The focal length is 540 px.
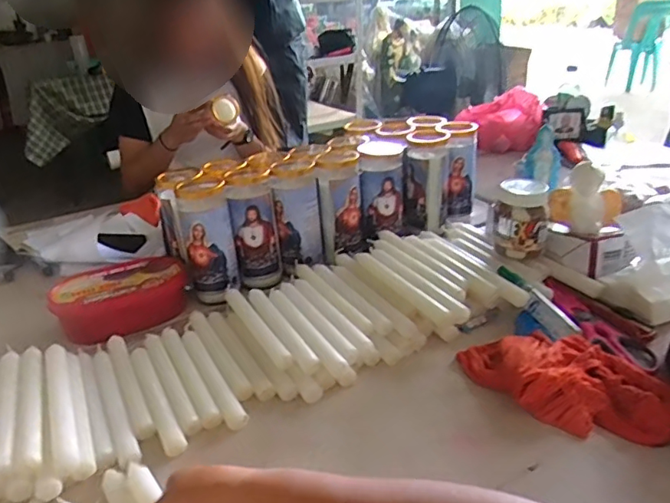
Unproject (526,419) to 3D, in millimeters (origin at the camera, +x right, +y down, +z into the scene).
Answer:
(196, 173, 556)

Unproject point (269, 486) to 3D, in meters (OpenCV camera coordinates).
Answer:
(-0.044, 0.157, 0.359)

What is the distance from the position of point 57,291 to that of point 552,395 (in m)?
0.68

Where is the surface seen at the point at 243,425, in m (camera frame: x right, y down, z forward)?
(-0.099, 0.187, 0.577)

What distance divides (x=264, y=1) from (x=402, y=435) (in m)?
1.87

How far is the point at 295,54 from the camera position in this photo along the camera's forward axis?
7.008ft

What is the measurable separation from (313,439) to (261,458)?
0.188ft

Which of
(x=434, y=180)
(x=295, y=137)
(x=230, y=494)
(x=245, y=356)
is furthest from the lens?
(x=295, y=137)

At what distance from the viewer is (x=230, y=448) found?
1.812 ft

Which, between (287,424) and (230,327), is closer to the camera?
(287,424)

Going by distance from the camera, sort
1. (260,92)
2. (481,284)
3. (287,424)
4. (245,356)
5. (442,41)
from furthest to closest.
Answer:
(442,41) > (260,92) > (481,284) > (245,356) > (287,424)

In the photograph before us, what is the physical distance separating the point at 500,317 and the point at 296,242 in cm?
33.2

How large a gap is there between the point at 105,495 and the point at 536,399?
44.1 cm

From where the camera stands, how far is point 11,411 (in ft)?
1.82

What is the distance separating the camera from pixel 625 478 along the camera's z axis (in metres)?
0.51

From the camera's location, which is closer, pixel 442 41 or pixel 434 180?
pixel 434 180

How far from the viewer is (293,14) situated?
6.770ft

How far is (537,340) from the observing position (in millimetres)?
653

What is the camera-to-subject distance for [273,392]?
0.61 metres

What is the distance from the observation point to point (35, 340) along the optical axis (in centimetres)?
99.3

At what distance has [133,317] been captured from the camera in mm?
750

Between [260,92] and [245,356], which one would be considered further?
[260,92]

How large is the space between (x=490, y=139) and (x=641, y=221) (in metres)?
0.83
